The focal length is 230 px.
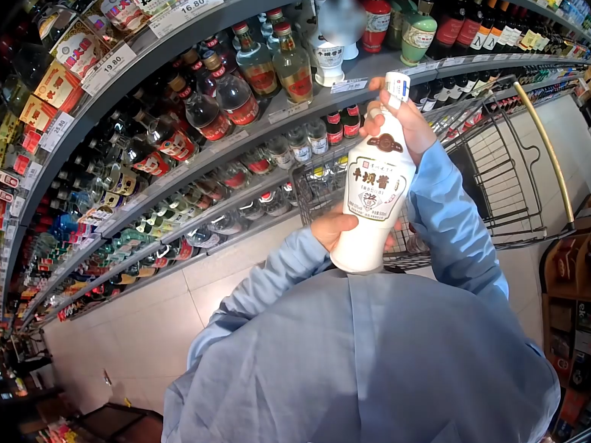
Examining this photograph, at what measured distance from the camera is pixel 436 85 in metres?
0.626

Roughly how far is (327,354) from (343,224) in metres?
0.147

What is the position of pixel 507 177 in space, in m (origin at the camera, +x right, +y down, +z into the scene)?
(0.617, -0.127, 0.459)

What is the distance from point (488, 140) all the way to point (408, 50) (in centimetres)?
36.1

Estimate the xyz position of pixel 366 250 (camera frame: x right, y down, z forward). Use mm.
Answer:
(90, 37, 286)

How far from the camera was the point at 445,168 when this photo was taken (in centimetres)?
24.2

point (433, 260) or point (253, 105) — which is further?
point (253, 105)

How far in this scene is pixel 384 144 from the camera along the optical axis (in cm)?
23.7

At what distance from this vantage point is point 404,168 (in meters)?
0.242

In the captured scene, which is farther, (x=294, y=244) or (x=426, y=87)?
(x=426, y=87)

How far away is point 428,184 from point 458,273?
5.63 inches

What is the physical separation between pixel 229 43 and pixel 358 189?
528 mm

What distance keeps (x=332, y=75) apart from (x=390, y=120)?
352mm

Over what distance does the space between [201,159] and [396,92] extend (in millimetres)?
506

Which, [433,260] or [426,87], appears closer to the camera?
[433,260]

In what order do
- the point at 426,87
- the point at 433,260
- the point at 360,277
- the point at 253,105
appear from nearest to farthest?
the point at 360,277
the point at 433,260
the point at 253,105
the point at 426,87

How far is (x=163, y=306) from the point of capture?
1.513 meters

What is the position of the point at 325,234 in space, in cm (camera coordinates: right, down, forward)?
(4.2, 1.8, 31.9)

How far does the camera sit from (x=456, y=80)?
2.014ft

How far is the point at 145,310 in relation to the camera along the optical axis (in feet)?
5.171

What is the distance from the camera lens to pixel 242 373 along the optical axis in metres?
0.177

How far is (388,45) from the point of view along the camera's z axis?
0.503m

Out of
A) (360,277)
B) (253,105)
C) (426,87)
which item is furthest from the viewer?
(426,87)
